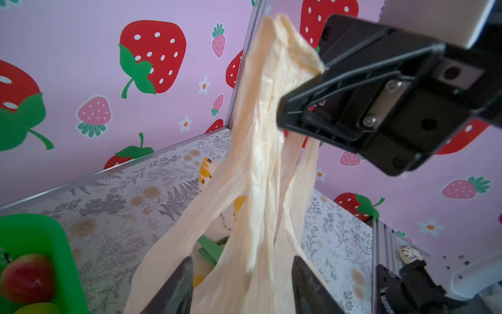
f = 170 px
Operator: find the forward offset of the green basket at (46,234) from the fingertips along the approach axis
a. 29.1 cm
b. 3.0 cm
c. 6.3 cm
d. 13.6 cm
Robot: d.
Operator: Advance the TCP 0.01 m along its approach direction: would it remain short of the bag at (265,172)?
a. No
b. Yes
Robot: b.
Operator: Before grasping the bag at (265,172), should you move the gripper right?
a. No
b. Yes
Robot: b.
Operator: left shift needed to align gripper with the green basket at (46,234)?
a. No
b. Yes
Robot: b.
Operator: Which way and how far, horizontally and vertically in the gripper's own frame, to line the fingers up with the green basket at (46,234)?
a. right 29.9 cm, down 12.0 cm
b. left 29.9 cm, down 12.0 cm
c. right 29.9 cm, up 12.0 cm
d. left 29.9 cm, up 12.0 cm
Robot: b.
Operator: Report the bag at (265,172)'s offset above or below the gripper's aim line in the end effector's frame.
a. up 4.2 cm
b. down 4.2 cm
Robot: a.
